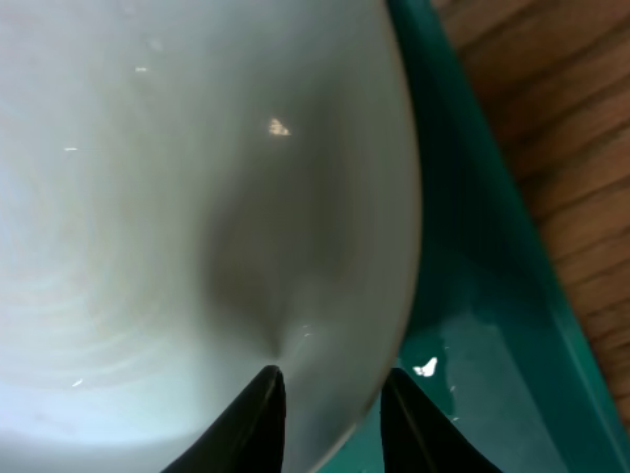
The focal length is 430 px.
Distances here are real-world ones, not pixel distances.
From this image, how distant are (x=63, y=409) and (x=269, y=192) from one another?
0.096 meters

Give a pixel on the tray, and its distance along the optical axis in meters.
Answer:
[492, 354], 0.103 meters

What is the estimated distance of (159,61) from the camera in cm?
8.7

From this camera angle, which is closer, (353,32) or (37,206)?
(353,32)

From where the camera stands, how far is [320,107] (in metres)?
0.084

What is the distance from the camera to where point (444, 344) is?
10.4cm

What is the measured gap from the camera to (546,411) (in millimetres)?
106

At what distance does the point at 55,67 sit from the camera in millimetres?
90

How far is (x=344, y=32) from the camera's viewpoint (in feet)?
0.258

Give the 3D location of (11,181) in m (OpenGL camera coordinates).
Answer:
(-0.070, 0.013, -0.100)

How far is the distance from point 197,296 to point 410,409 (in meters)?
0.060

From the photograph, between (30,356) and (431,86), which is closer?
(431,86)

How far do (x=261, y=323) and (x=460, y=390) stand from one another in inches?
2.10

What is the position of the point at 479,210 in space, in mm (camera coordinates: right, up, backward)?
(37, 6, -93)

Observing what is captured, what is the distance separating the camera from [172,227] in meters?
0.103

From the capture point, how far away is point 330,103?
8.4cm
